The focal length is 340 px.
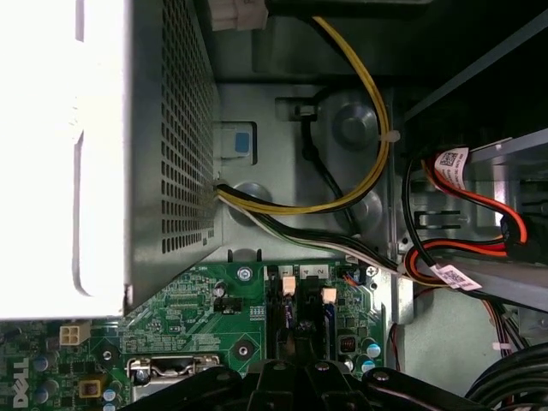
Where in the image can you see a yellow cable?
[382,125]

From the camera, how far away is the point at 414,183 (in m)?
0.206

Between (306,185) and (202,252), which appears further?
(306,185)

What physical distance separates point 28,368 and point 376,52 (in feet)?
0.811

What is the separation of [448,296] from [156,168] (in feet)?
0.696

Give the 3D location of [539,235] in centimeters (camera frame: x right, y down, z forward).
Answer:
(9.9, 1.0, 12.5)

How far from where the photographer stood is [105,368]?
18.6cm

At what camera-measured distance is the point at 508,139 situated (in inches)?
4.81

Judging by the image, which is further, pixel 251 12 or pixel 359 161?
pixel 359 161

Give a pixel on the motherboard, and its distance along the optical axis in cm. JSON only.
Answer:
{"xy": [196, 307], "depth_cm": 19.2}

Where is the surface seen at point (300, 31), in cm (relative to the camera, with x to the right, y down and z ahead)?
(1.1, -7.6, 14.3)

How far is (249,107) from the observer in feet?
0.682

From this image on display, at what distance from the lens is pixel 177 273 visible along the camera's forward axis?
0.085 m

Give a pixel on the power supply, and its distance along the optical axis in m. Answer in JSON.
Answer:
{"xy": [171, 128], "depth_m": 0.083}

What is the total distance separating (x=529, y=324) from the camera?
0.511ft

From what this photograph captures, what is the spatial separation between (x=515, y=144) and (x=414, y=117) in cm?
8.0

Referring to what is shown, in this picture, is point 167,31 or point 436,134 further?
point 436,134

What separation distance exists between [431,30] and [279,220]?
120mm

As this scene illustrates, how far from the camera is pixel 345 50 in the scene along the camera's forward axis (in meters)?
0.137

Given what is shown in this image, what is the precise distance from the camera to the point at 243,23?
12.3 cm
